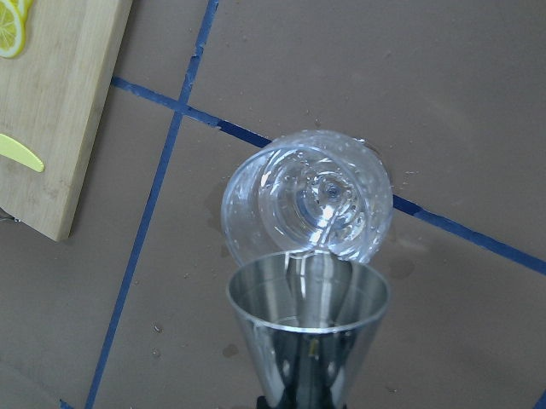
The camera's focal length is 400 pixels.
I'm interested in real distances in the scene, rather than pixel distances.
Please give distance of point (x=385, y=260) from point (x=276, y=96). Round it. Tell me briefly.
Approximately 0.17 metres.
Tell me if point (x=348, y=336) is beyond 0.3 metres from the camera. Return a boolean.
false
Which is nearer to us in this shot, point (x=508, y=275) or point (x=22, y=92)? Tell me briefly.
That would be point (x=508, y=275).
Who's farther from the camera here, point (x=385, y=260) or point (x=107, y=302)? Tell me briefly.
The more distant is point (x=107, y=302).
